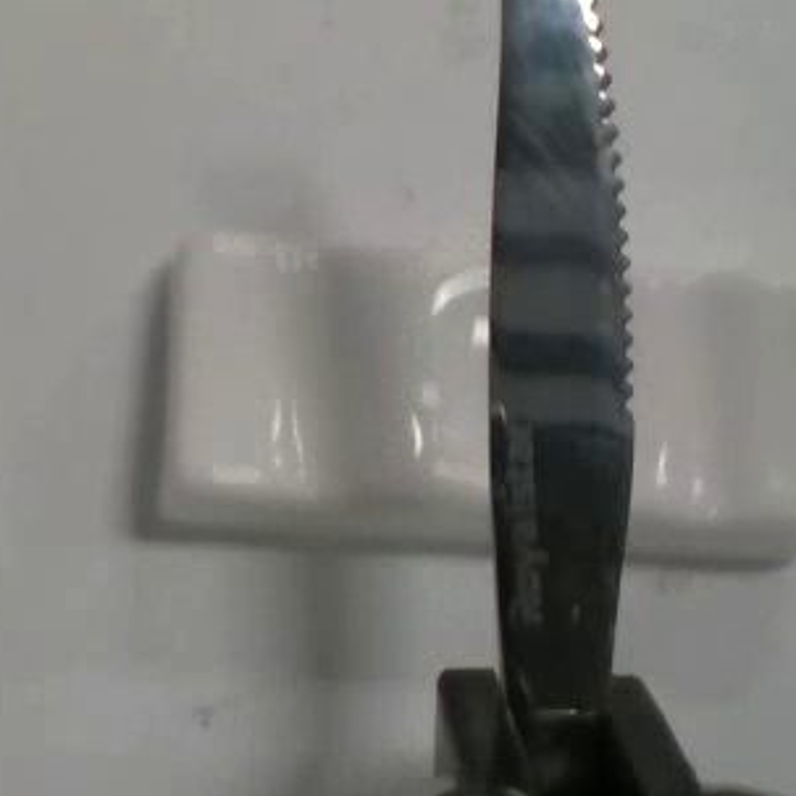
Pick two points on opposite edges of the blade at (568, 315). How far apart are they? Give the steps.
Physical size ≈ 1.4 cm
Edges: (492, 315), (626, 315)
Size in pixels = 626 − 492 = 134 px
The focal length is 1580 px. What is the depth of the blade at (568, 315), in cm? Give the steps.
Distance from the camera = focal length × physical size / size in pixels = 1580 × 1.4 / 134 = 16.5 cm
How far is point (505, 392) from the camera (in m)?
0.171
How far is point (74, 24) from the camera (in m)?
0.245
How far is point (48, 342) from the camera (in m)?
0.239
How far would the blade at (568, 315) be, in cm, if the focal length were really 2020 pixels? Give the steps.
Distance from the camera = focal length × physical size / size in pixels = 2020 × 1.4 / 134 = 21.1 cm
